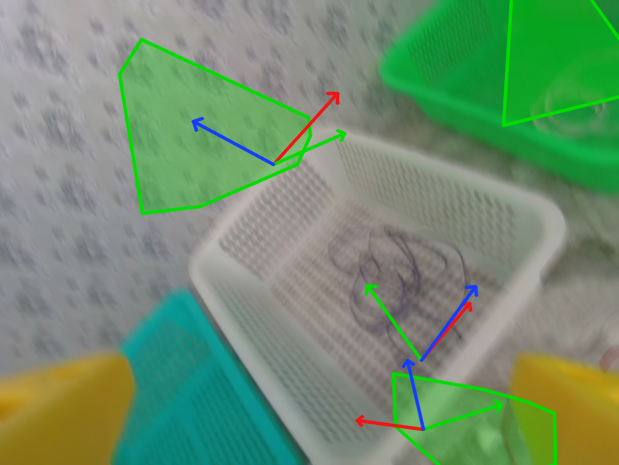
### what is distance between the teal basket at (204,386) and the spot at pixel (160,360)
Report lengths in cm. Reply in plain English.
Estimated: 6.8 centimetres.

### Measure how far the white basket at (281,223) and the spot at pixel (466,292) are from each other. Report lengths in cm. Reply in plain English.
Looks like 25.8 centimetres.

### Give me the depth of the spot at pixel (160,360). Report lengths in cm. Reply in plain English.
It's 48.2 centimetres away.

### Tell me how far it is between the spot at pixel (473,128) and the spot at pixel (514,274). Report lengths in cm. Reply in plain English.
That's roughly 18.8 centimetres.

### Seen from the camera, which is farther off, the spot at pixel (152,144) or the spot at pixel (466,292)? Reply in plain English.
The spot at pixel (152,144) is further.

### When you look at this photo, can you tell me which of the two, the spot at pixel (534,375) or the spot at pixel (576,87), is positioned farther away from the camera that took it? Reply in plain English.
the spot at pixel (576,87)

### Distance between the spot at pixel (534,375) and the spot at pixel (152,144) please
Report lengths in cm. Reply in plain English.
roughly 50.7 centimetres

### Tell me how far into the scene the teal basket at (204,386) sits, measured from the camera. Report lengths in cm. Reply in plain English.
Somewhere near 49.6 centimetres.

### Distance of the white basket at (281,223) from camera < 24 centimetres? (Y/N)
N

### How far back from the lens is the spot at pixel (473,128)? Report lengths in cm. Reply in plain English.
Looks like 45.2 centimetres.

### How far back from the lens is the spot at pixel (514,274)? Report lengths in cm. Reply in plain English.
Maybe 36.0 centimetres.

